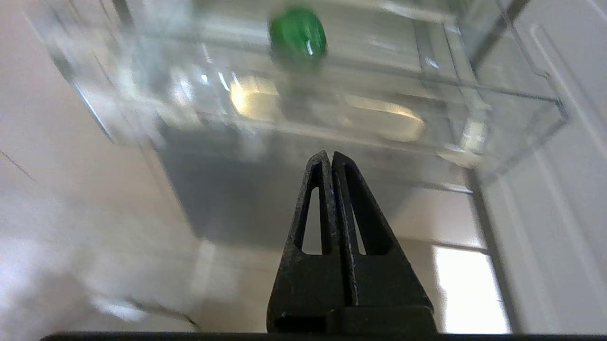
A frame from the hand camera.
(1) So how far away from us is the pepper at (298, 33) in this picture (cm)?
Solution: 40.3
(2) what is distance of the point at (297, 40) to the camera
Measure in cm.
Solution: 40.6
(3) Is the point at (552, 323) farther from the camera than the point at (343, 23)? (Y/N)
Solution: N
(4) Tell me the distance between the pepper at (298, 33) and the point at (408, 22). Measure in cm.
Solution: 21.2
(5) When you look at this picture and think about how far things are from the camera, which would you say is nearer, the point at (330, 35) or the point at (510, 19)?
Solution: point at (510, 19)
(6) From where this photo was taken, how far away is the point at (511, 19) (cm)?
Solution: 35.6
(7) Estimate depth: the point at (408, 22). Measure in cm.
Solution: 50.1
